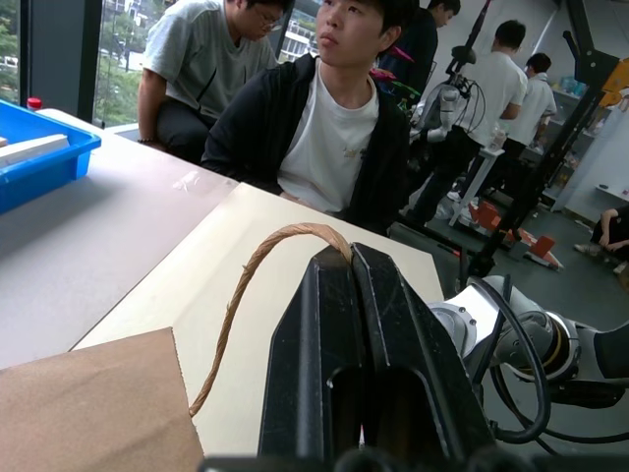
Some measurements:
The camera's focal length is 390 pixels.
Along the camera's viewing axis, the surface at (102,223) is 487 mm out.
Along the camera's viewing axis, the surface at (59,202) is 494 mm out.
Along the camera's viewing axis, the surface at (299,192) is 1015 mm out.
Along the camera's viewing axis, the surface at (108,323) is 360 mm out.
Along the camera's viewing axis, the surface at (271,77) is 911 mm out.
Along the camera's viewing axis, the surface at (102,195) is 543 mm out.
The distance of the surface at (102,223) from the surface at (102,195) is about 75 mm.
